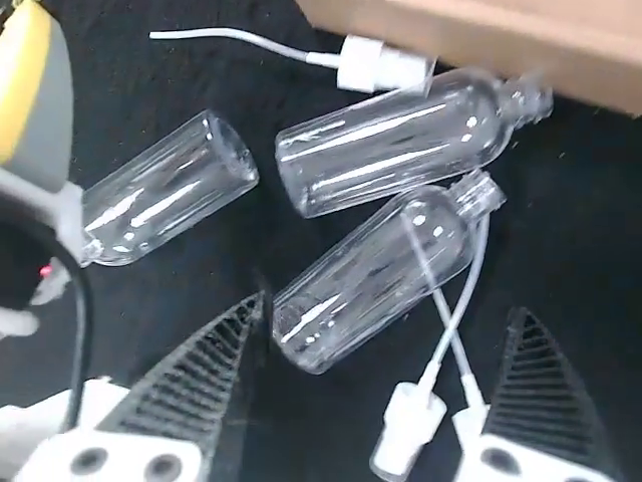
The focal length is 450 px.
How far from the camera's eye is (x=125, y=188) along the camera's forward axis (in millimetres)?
216

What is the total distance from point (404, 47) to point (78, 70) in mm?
196

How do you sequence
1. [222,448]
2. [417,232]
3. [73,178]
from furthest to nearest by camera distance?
[73,178], [417,232], [222,448]

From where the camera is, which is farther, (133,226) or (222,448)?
(133,226)

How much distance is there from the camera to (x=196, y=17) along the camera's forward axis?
0.242 metres

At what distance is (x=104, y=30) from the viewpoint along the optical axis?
26.4cm

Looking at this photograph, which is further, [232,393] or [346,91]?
[346,91]

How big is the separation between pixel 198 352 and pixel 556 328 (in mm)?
167

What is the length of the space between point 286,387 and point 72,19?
0.249 meters

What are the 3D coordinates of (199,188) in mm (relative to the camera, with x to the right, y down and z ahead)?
(-54, -22, 212)

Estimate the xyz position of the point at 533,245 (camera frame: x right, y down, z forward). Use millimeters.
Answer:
(96, 4, 203)

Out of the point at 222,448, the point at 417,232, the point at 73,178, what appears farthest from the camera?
the point at 73,178

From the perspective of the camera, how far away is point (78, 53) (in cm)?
27.4

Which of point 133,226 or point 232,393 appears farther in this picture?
point 133,226

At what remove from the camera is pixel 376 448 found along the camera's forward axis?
229 millimetres

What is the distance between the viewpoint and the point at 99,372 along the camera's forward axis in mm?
279

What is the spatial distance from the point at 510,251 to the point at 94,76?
0.248 m

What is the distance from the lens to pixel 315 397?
0.776 feet

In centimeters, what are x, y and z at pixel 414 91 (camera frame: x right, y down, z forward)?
(4.1, -5.9, 18.8)

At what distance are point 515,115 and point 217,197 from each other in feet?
0.438

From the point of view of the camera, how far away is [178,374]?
9.4cm

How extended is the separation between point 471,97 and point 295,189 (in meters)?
0.081

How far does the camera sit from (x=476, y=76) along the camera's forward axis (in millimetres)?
181
